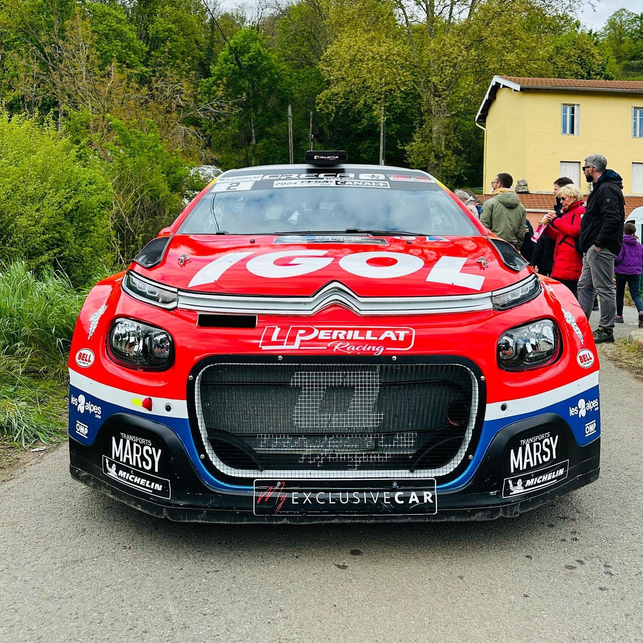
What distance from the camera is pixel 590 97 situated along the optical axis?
37031 millimetres

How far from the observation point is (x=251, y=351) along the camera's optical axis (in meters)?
2.77

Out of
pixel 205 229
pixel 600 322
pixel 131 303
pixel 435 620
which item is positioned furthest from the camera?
pixel 600 322

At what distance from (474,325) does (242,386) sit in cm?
95

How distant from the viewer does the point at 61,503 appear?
356cm

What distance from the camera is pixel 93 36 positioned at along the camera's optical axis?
873 inches

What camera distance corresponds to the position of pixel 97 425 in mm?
3047

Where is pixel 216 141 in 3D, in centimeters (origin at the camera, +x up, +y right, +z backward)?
(1653, -967, -6662)

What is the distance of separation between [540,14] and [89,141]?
107 feet

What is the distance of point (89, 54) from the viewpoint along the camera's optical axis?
2098 cm

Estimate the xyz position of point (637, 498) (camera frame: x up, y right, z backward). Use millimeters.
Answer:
(-882, 1577, -3617)

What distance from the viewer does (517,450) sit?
2.88 m

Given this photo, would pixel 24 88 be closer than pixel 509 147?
Yes

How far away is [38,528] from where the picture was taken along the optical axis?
3.26 meters

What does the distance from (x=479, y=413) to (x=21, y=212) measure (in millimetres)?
6492

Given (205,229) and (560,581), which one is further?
(205,229)

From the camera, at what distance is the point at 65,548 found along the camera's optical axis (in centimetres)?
305

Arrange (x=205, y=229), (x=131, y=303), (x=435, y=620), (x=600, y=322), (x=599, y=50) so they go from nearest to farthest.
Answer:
(x=435, y=620)
(x=131, y=303)
(x=205, y=229)
(x=600, y=322)
(x=599, y=50)

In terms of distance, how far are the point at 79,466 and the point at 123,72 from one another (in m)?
26.9

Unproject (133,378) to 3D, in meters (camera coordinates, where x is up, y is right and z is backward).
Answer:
(-0.23, -0.76, -2.92)

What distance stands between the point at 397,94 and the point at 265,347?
4018cm

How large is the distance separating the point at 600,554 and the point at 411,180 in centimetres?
265

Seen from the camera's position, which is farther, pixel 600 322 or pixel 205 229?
pixel 600 322
